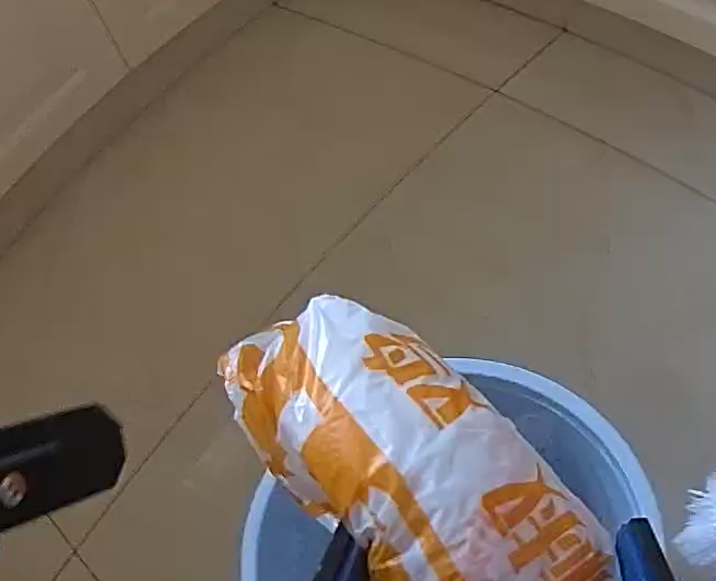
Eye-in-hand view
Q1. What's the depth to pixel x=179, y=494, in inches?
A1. ~27.1 in

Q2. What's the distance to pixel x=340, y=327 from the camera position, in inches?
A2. ~4.9 in

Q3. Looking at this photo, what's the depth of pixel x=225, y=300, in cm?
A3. ~79.9 cm

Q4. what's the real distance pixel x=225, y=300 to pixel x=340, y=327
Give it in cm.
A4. ~69.3 cm

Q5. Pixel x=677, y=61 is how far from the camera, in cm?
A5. ~78.7 cm

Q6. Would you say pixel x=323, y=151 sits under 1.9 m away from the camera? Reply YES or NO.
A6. YES

